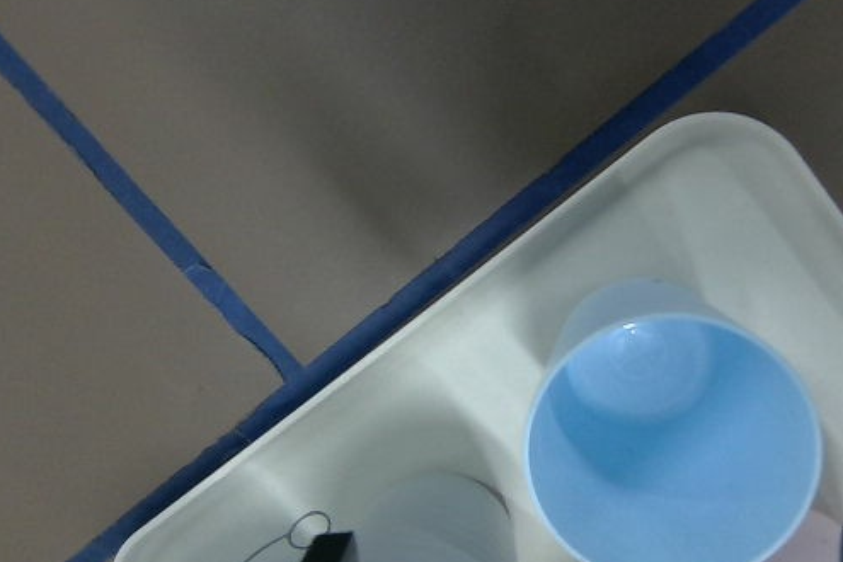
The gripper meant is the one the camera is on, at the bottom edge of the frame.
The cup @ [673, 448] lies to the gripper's right.
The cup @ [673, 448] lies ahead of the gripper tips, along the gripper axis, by 8.6 cm.
